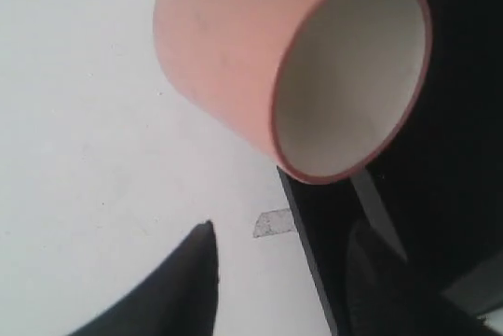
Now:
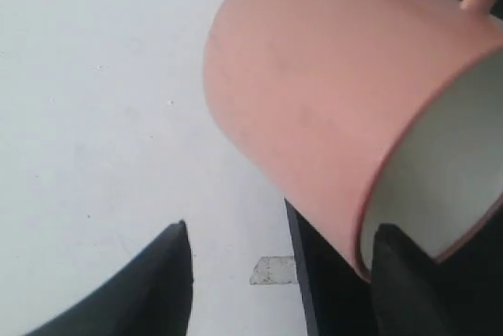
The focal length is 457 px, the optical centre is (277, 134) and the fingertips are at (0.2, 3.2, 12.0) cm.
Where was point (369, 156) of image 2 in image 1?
[267, 76]
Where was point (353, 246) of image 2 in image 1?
[276, 149]
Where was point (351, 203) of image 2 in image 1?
[264, 113]
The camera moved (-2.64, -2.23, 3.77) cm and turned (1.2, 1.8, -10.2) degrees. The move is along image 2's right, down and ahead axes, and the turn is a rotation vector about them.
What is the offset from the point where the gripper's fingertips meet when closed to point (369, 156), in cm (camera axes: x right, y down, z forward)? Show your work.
Same point in image 1: (267, 76)
Lens distortion: small
Without the rotation = (267, 76) rotated by (-1.2, -1.8, 10.2) degrees = (262, 83)
Parallax in x = 262 - 369 = -107 px
Pixels from centre = 262 - 277 = -15 px
Depth = (focal length * move right - pixels from centre * move ahead) / parallax = (457 * (-2.64) - (-15) * 3.77) / (-107) = (-1206.48 - (-56.55)) / (-107) = -1149.93 / (-107) = 10.7 cm
Right of the camera = (x - centre x) * depth / focal length = (369 - 277) * 10.7 / 457 = 2.2 cm
Down from the camera = (y - centre y) * depth / focal length = (156 - 134) * 10.7 / 457 = 0.5 cm
Offset = (right, down, depth) - fingertips = (2.2, 0.5, 10.7) - (0.2, 3.2, 12.0) = (2.0, -2.7, -1.3) cm
Would closing now pinch that exact spot? no
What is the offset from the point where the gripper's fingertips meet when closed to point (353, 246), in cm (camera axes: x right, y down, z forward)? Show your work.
Same point in image 1: (276, 149)
Lens distortion: small
Without the rotation = (276, 149) rotated by (-1.2, -1.8, 10.2) degrees = (258, 157)
Parallax in x = 258 - 353 = -95 px
Pixels from centre = 258 - 277 = -19 px
Depth = (focal length * move right - pixels from centre * move ahead) / parallax = (457 * (-2.64) - (-19) * 3.77) / (-95) = (-1206.48 - (-71.63)) / (-95) = -1134.85 / (-95) = 11.9 cm
Right of the camera = (x - centre x) * depth / focal length = (353 - 277) * 11.9 / 457 = 2.0 cm
Down from the camera = (y - centre y) * depth / focal length = (246 - 134) * 11.9 / 457 = 2.9 cm
Offset = (right, down, depth) - fingertips = (2.0, 2.9, 11.9) - (0.2, 3.2, 12.0) = (1.8, -0.3, -0.1) cm
Would closing now pinch that exact spot? yes
